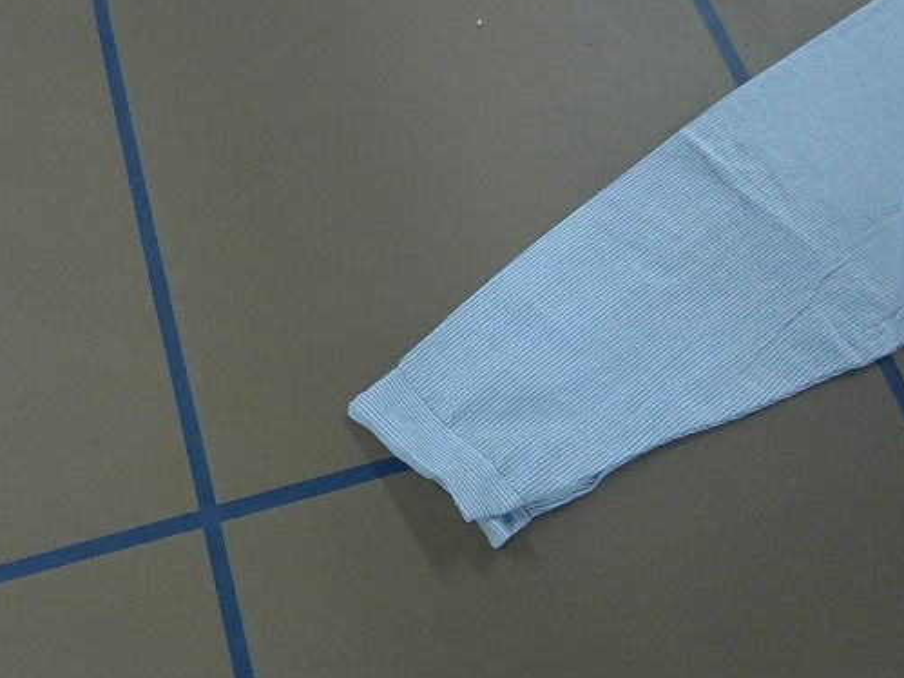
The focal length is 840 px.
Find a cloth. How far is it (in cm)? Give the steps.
Pixel: (736, 274)
Opposite edges: (618, 179), (764, 404)
Size in the image = √((764 - 618)² + (404 - 179)²) = 268 px
Physical size ≈ 16.2 cm
Depth = focal length · physical size / size in the image = 840 · 16.2 / 268 = 50.8 cm
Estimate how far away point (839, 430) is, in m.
0.48
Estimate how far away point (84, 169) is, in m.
0.55
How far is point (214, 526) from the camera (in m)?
0.47
